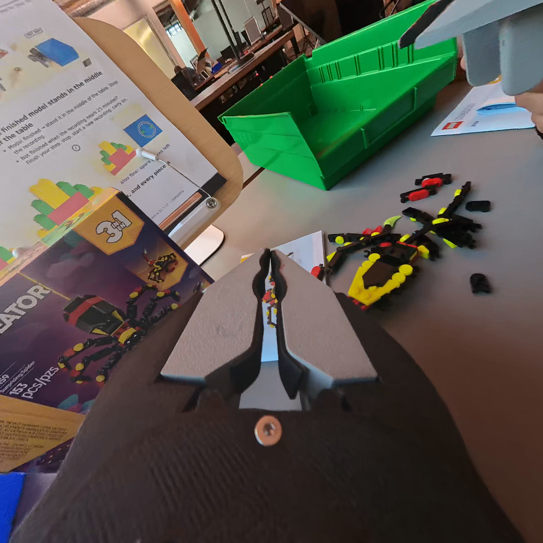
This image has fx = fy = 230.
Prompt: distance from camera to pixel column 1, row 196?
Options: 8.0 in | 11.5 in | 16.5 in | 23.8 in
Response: 8.0 in

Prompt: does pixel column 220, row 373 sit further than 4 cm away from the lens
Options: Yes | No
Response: Yes

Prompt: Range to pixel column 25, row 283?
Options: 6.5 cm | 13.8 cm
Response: 13.8 cm

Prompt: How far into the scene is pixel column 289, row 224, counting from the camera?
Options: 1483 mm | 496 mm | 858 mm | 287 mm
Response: 287 mm

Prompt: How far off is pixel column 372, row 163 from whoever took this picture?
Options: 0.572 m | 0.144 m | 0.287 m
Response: 0.287 m

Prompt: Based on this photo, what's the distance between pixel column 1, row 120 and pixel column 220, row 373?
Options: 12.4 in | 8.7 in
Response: 12.4 in

